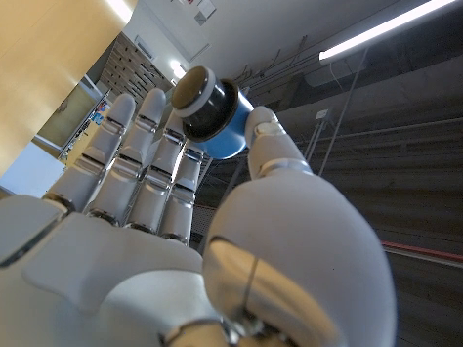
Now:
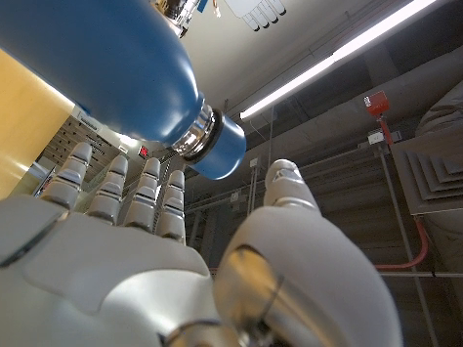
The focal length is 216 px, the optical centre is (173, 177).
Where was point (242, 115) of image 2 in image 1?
[322, 56]
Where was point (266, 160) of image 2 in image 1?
[338, 114]
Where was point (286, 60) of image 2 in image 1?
out of view
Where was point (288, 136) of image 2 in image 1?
[377, 88]
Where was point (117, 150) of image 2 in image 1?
[169, 84]
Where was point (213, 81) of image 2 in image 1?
[294, 8]
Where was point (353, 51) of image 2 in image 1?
out of view
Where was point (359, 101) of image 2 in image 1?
out of view
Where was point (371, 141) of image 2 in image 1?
out of view
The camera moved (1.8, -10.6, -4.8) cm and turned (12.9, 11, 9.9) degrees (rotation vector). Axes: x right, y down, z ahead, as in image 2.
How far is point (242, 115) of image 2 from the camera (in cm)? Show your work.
Same point in image 1: (322, 56)
Lens distortion: small, but non-square pixels can throw off triangulation
Depth ~ 324.9 cm
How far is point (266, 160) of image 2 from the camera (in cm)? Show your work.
Same point in image 1: (338, 114)
Lens distortion: small, but non-square pixels can throw off triangulation
Depth ~ 277.0 cm
